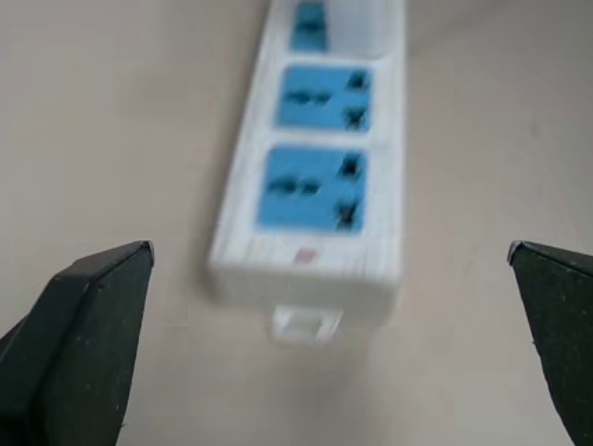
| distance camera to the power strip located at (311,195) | 18.7 centimeters |
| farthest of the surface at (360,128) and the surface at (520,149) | The surface at (520,149) |
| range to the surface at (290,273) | 17.5 centimeters |
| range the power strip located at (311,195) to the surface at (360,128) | 3.3 centimeters |
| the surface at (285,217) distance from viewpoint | 18.3 centimeters |
